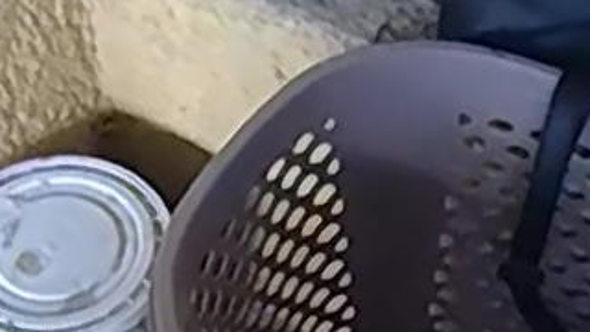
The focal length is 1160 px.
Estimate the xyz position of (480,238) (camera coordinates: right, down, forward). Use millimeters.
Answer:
(129, 51, 812)

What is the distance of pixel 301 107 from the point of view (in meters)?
0.679

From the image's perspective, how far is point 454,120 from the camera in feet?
2.417

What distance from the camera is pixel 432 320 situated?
0.877 m

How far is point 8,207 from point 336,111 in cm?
30.6

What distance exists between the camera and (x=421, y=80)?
28.13 inches

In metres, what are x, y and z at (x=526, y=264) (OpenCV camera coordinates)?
(0.150, 0.064, 0.754)

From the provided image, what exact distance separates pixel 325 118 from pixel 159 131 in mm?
314

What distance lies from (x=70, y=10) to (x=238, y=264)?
32.7cm

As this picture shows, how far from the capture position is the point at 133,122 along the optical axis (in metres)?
0.985

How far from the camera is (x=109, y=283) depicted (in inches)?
32.89

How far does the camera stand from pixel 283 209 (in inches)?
28.06

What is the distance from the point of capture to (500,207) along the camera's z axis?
0.782m

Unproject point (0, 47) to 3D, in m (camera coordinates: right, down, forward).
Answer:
(-0.219, -0.089, 0.866)

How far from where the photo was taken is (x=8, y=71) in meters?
0.886
